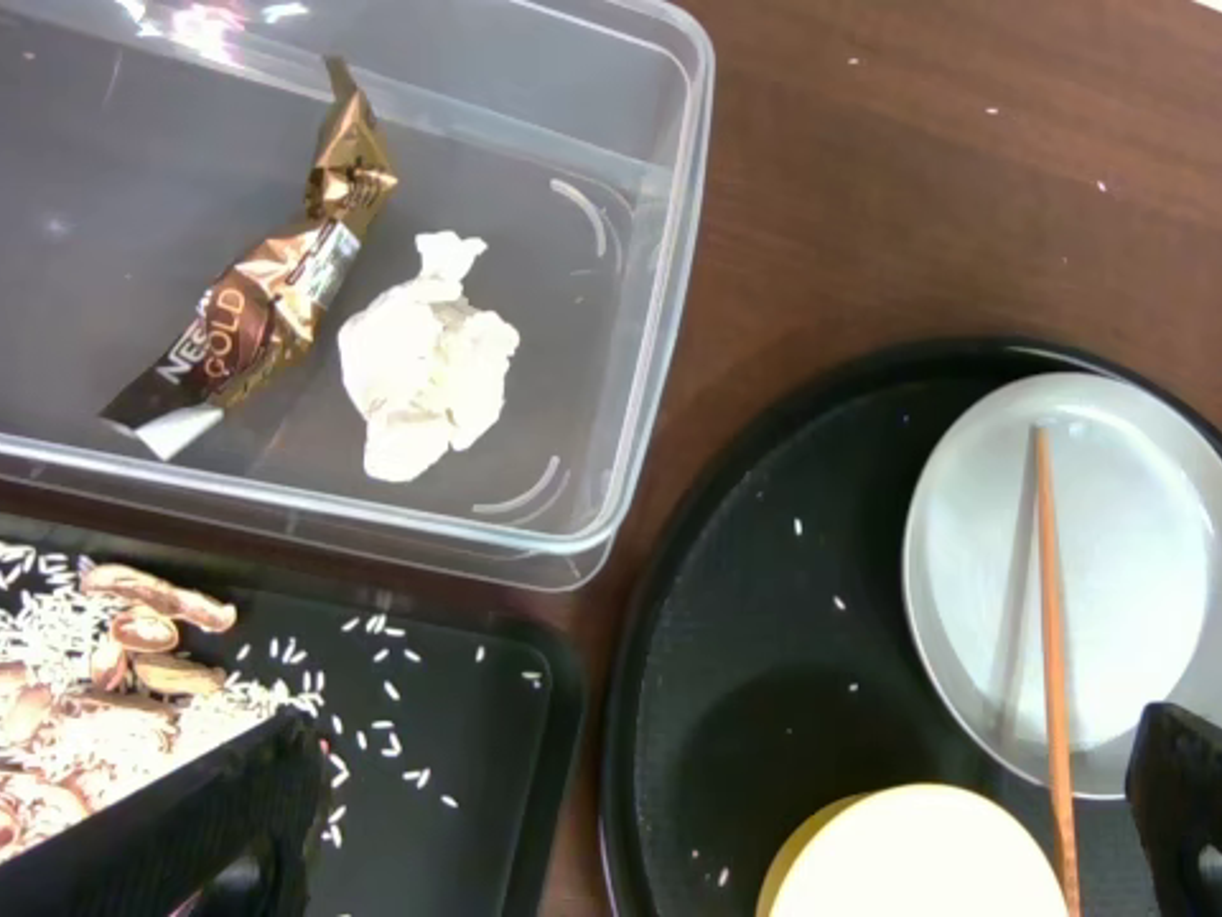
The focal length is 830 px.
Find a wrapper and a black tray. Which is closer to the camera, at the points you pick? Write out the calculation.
Wrapper: pixel (250, 334), depth ≈ 29.1 cm
Black tray: pixel (775, 709), depth ≈ 33.9 cm
Compare the depths: 29.1 < 33.9
Closer: wrapper
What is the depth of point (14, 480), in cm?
29.0
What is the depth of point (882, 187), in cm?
41.0
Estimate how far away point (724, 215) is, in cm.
38.5
